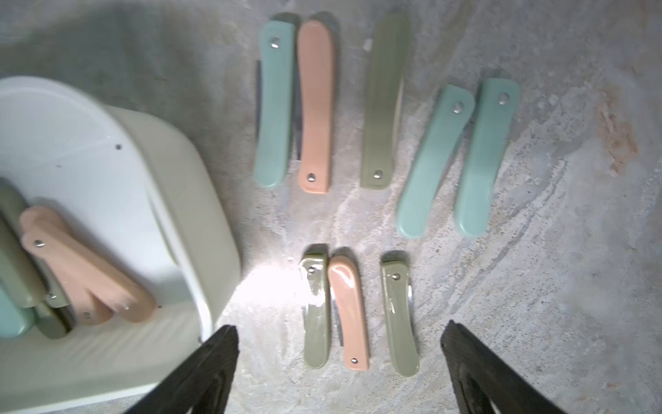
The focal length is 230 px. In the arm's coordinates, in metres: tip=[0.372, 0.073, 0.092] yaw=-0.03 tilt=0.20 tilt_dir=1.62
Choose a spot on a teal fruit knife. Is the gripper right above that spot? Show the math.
Teal fruit knife: at (440, 144)
Spot straight below the gripper: (338, 241)
Offset right in the image ≈ 0.066 m
Offset up in the image ≈ 0.070 m
Image right, in the arm's axes = (cos(yaw), sin(yaw)) = (cos(-0.03), sin(-0.03)) = (1.000, -0.030)
Image up, in the arm's axes = (-sin(yaw), cos(yaw)) = (0.030, 1.000)
Move = offset right * image right + offset up * image up = 0.066 * (1.000, -0.030) + 0.070 * (0.030, 1.000) = (0.068, 0.068) m
New position = tip + move = (0.372, 0.073) + (0.068, 0.068) = (0.440, 0.141) m
Distance to move = sqrt(0.068^2 + 0.068^2) = 0.096 m
Lined up (within 0.02 m)? 0.096 >= 0.02, so no
